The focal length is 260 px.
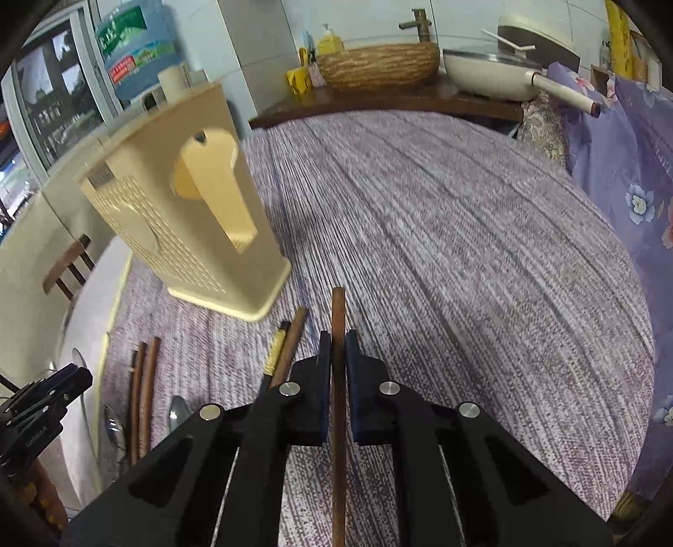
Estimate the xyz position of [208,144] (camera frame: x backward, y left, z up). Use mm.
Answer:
(-127, 76, 76)

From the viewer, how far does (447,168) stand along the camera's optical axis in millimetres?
265

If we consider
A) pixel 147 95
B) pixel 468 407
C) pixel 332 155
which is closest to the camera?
pixel 468 407

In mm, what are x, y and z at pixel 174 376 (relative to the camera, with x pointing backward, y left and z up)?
(-164, 128, -83)

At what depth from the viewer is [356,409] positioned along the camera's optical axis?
0.218 ft

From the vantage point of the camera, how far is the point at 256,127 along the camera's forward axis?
2.300ft

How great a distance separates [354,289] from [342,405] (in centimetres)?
9.3

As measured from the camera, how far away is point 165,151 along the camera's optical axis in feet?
0.29

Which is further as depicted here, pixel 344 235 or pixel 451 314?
pixel 344 235

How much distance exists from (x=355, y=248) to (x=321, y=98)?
67.3 centimetres

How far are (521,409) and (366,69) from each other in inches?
28.41

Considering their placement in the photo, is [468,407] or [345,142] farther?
[345,142]

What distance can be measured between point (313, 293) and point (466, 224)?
144 millimetres

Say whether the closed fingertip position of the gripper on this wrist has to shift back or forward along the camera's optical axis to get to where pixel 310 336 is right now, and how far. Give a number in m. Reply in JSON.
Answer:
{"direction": "forward", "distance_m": 0.039}

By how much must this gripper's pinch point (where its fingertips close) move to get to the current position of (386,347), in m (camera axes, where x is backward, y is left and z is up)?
(-0.023, -0.030, -0.009)

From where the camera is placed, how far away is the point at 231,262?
151 millimetres

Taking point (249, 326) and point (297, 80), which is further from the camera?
point (297, 80)

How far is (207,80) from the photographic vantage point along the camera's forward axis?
63.8cm

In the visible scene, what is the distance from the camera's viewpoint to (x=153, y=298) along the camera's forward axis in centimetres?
22.7

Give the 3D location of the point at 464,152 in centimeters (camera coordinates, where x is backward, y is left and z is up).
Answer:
(-28.4, -16.8, 15.7)

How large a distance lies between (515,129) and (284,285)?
2.196 ft

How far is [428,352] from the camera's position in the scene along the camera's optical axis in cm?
14.3

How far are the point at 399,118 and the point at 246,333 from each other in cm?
43.5

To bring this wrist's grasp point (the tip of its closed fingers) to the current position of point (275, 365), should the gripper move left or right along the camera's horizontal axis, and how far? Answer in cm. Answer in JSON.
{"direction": "left", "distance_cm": 4.0}

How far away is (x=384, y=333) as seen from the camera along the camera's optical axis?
158mm

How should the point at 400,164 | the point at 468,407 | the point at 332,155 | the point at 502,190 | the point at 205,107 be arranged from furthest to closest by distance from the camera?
the point at 332,155
the point at 400,164
the point at 502,190
the point at 205,107
the point at 468,407

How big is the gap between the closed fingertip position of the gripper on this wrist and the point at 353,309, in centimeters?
4.8
